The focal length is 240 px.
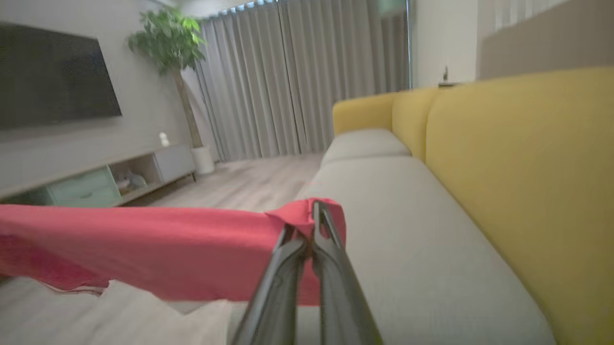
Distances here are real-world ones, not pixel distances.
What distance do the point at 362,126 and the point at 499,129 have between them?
199.2 cm

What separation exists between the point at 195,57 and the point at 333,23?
1.74 m

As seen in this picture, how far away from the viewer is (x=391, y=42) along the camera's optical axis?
2.89 metres

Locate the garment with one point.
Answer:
(159, 245)

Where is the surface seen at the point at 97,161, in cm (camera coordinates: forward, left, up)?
(209.9, 191.4, 27.5)

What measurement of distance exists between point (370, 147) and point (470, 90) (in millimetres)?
753

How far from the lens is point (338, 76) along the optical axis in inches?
123.23

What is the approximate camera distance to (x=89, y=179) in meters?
1.74

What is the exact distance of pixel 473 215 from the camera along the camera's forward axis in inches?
27.40

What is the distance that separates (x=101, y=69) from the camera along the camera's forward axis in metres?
2.09

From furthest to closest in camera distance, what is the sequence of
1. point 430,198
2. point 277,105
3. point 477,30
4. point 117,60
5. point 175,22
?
point 277,105
point 175,22
point 117,60
point 477,30
point 430,198

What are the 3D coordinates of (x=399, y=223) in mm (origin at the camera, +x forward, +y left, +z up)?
(599, -236, -82)

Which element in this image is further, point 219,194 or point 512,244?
point 219,194

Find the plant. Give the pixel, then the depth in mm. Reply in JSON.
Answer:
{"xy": [162, 38], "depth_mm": 2494}

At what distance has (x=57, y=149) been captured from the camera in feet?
5.91

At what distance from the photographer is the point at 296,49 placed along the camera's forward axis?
10.232 ft

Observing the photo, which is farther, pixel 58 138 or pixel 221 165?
pixel 221 165

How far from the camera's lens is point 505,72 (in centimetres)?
101.7

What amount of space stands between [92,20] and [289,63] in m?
2.10
